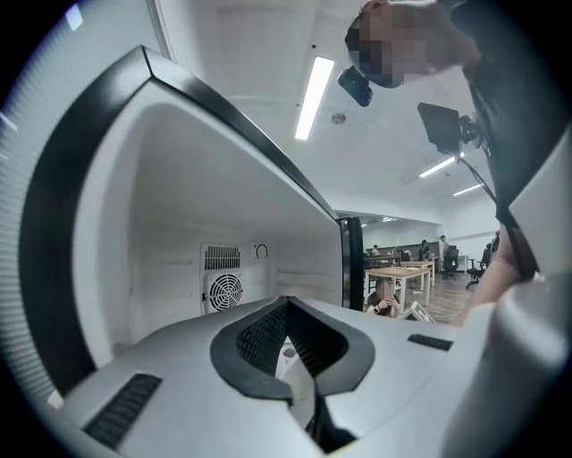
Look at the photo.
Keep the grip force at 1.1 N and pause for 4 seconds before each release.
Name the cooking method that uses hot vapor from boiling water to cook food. Steaming
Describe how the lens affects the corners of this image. The corners are darkened to black by the wide fisheye view.
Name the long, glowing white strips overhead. Ceiling lights
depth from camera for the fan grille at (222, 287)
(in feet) I'd say 0.8 feet.
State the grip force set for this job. 1.1 N
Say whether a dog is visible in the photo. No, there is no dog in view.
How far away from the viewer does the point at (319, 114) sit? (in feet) The camera is 6.1 feet from the point at (319, 114).
